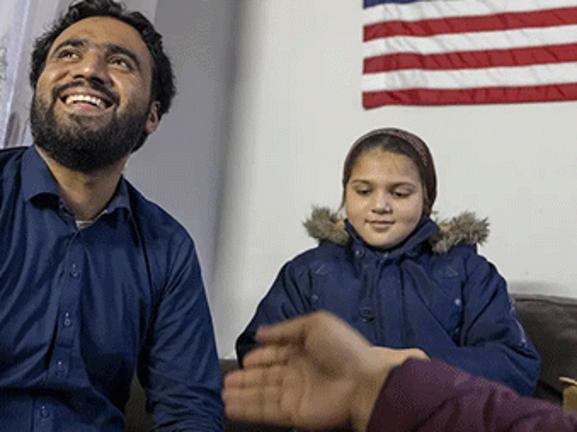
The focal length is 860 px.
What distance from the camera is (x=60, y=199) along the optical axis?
1.47 meters

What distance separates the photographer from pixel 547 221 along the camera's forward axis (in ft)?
8.38

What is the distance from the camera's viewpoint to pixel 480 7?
2.72 m

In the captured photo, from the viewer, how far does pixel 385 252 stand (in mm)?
1923

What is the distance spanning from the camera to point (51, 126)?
5.12ft

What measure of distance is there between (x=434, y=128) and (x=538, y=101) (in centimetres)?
35

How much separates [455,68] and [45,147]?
5.13ft

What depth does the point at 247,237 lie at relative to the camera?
3016 millimetres

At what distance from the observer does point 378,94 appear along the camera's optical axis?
2841 mm

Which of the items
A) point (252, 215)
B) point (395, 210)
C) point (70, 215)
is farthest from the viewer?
point (252, 215)

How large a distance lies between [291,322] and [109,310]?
0.90 meters

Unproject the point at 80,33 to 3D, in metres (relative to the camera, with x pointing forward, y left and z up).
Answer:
(1.72, 0.40, 0.36)

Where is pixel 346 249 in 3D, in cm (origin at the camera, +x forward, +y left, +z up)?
(199, -13, -8)

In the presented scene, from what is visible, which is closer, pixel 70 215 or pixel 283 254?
pixel 70 215

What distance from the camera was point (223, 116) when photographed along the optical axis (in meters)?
3.13

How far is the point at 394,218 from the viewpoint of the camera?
1.90m

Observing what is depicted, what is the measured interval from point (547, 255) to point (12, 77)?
156cm

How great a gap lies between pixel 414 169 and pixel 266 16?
4.56ft

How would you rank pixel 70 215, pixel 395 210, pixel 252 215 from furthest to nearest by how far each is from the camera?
1. pixel 252 215
2. pixel 395 210
3. pixel 70 215

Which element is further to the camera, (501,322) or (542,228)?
(542,228)

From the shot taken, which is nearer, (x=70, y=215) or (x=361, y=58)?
(x=70, y=215)

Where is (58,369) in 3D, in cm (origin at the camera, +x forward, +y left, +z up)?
(139, 35, -24)

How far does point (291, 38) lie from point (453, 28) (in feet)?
2.03
